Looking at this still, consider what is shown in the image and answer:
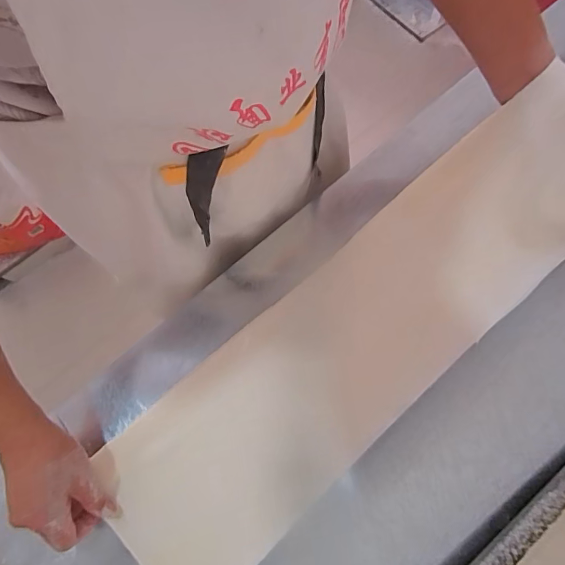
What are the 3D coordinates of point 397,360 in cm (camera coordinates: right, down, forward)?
(15.2, 10.1, 52.1)

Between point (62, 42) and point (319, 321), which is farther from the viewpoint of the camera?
point (319, 321)

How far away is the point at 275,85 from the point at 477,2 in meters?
0.262

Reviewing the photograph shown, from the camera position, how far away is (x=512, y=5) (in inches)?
15.09

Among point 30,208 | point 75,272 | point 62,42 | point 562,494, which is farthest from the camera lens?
point 75,272

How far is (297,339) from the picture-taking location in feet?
1.756

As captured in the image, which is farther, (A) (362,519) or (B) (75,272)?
(B) (75,272)

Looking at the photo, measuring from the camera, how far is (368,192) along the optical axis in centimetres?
58.4

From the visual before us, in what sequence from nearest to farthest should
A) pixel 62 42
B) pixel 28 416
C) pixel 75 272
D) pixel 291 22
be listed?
1. pixel 62 42
2. pixel 291 22
3. pixel 28 416
4. pixel 75 272

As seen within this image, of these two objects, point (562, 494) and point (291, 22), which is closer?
point (291, 22)

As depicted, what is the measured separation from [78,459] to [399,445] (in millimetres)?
359

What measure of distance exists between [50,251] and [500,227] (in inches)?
59.99

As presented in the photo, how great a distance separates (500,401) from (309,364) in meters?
0.243

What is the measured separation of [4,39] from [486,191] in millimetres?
509

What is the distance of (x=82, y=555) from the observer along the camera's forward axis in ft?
1.562

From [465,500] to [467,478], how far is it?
24mm

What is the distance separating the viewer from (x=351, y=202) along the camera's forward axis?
587 millimetres

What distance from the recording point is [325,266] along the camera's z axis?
0.567 metres

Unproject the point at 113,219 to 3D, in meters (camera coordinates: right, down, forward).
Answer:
(-0.185, -0.070, 0.459)

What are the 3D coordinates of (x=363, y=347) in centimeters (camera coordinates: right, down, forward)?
(11.0, 8.6, 53.2)

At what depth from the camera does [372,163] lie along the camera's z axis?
598mm

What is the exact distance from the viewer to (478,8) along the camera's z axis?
15.21 inches

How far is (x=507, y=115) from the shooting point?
478 mm
